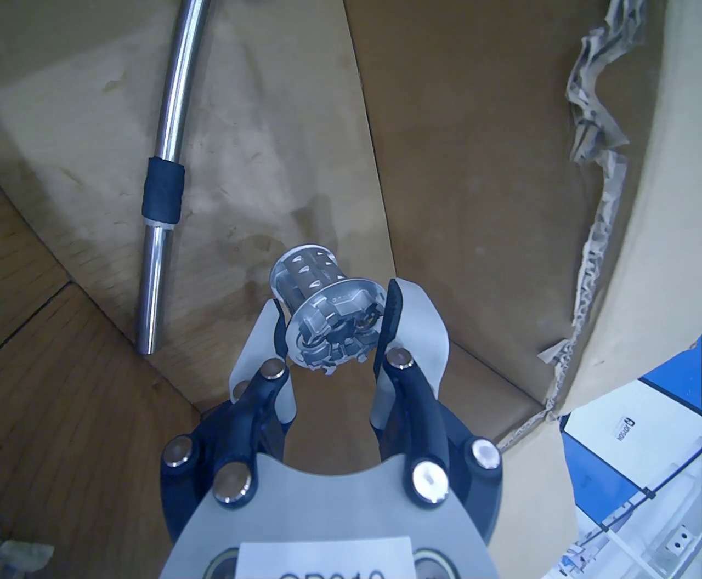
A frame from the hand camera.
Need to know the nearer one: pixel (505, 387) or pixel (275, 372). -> Closer: pixel (275, 372)
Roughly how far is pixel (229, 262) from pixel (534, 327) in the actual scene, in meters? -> About 0.196 m.
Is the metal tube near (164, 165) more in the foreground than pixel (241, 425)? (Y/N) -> N
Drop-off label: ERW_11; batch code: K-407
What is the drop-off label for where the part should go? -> The drop-off label is ERW_11.
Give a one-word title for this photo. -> Gripping
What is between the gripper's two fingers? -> A silvery, drum-shaped metal part with raised points on its side is between the gripper's fingers.
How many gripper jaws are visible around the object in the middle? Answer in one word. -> Two
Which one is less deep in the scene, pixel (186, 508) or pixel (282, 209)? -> Pixel (186, 508) is closest.
